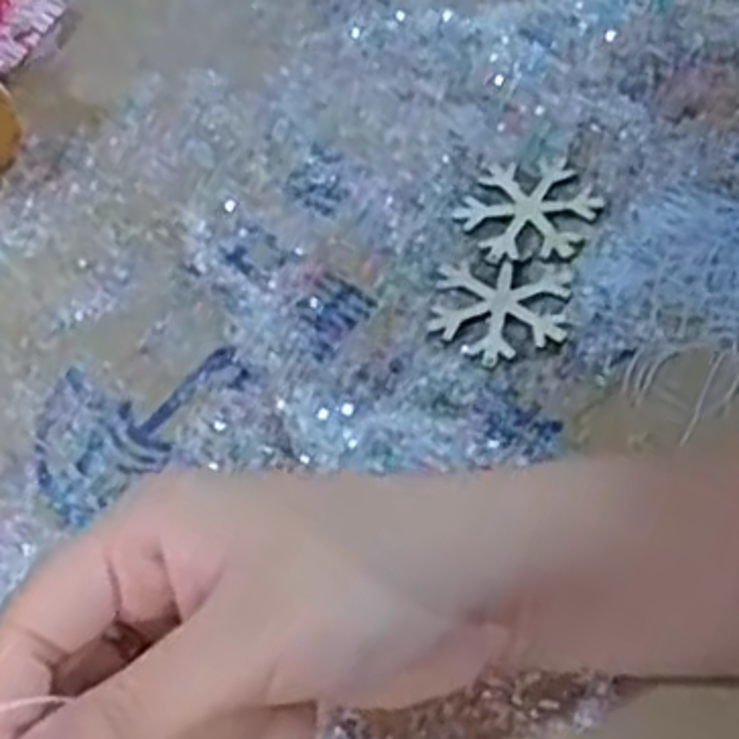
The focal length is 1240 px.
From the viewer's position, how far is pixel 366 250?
490mm

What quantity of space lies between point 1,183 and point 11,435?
12.5cm

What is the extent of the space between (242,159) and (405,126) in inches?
2.74

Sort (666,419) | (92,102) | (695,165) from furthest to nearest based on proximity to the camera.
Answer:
(92,102) → (695,165) → (666,419)

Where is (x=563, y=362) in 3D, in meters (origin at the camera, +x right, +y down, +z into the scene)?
(0.071, -0.003, 0.448)

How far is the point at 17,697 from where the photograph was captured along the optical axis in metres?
0.283

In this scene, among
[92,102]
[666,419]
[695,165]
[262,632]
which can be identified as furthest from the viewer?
[92,102]

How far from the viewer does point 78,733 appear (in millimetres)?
279

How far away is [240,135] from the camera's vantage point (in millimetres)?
531

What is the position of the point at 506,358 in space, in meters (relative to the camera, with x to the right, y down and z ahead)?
(0.050, -0.004, 0.449)

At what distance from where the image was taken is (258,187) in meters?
0.517

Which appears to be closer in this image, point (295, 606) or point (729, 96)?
point (295, 606)

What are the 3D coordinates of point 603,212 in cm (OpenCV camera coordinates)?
(9.1, -6.1, 47.3)

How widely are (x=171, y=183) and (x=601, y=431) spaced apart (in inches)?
8.36

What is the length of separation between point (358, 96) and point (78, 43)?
0.139m

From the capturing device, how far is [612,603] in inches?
12.29

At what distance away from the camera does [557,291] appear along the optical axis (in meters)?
0.457

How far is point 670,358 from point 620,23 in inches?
6.65

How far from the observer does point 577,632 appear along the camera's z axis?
313 mm

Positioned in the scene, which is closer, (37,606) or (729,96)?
(37,606)

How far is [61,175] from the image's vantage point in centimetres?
53.8

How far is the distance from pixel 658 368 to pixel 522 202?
89 mm

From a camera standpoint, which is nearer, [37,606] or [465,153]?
[37,606]
